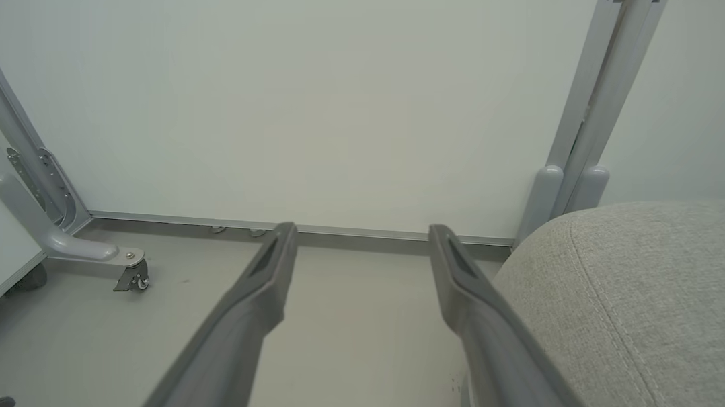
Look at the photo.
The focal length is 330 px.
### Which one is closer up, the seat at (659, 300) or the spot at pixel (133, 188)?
the seat at (659, 300)

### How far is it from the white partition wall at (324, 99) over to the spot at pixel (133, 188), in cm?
46.4 cm

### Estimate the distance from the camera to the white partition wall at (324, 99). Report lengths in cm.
51.0 cm

